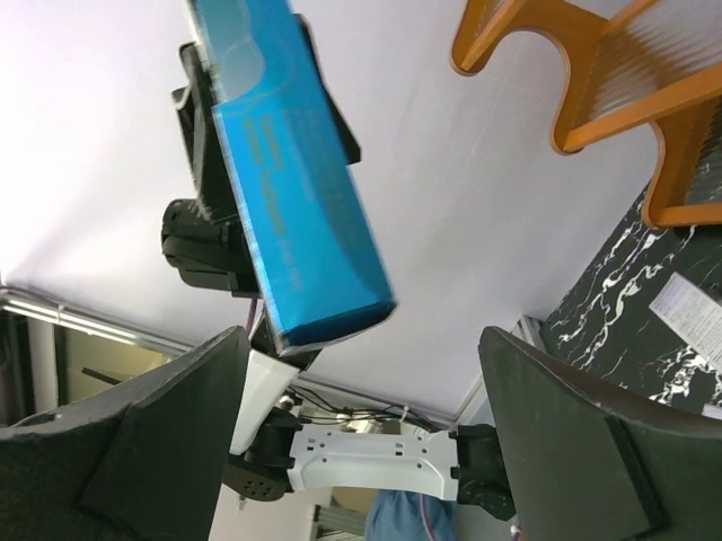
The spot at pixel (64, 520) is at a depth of 0.063 meters.
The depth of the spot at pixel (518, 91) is 0.585 meters.
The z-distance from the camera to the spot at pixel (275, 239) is 0.140 meters.
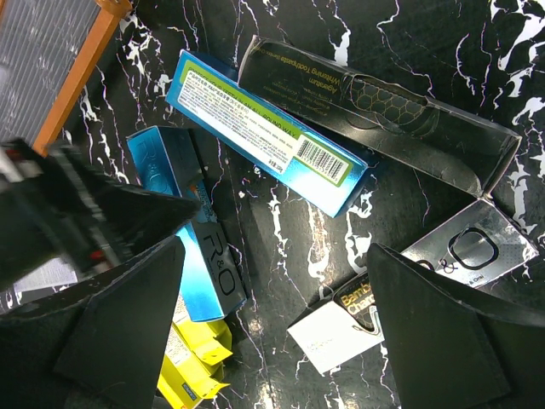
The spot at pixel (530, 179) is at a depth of 0.224 meters.
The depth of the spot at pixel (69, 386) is 0.071 meters.
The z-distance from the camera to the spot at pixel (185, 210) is 0.273 meters.
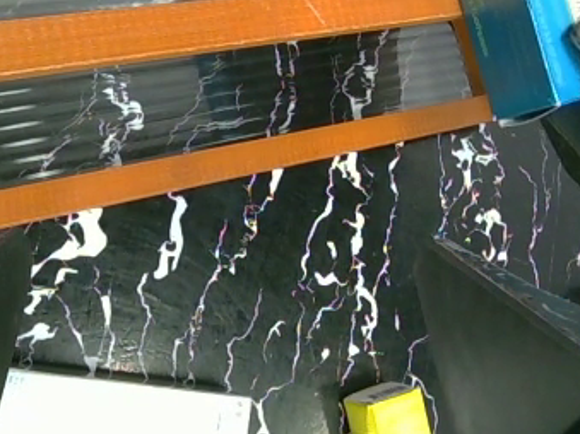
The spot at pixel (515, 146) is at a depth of 0.540 meters.
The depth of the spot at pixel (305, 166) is 0.453 meters.
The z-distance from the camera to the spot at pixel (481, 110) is 0.498 meters.
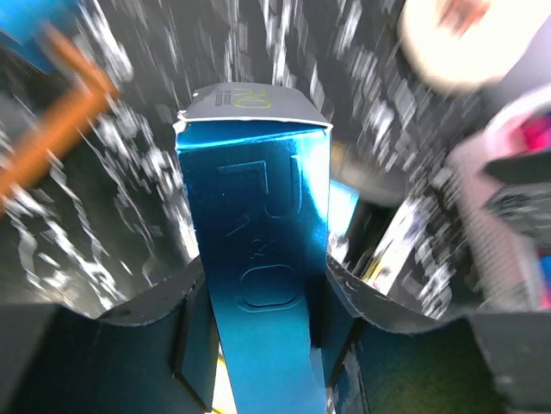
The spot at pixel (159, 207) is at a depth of 0.369 meters.
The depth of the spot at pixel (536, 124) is 0.484 meters.
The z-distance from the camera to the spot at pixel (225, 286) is 0.107 meters.
